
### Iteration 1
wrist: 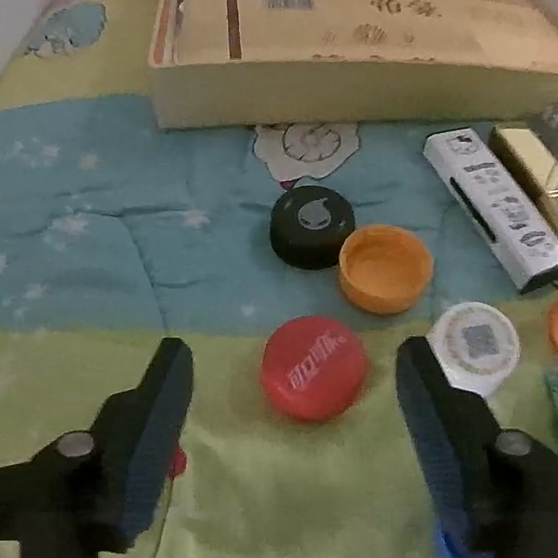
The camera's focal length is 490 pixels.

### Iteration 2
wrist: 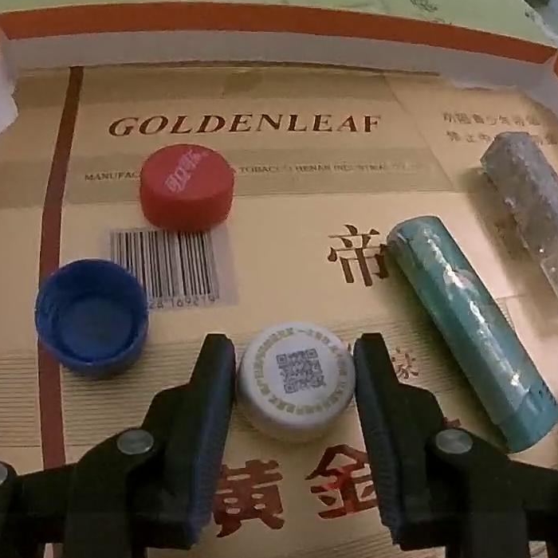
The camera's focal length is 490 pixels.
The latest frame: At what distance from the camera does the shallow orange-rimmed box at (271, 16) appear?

20.5 centimeters

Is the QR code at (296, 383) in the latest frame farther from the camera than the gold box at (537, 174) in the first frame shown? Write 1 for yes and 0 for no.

0

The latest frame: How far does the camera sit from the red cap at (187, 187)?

14.4 centimeters

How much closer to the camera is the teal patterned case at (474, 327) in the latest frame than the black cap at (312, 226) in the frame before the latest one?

2.6 centimeters

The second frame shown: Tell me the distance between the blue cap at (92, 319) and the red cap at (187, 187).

4.8 centimeters

